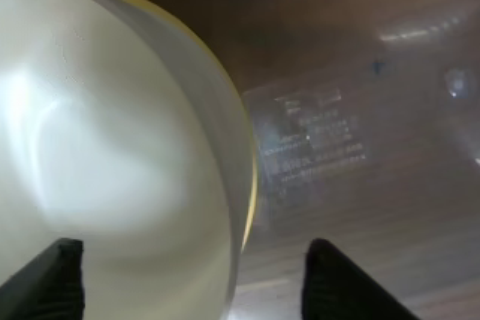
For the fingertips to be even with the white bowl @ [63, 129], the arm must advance 8.3 centimeters.
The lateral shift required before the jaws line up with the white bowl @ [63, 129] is 4.4 centimeters to the left.
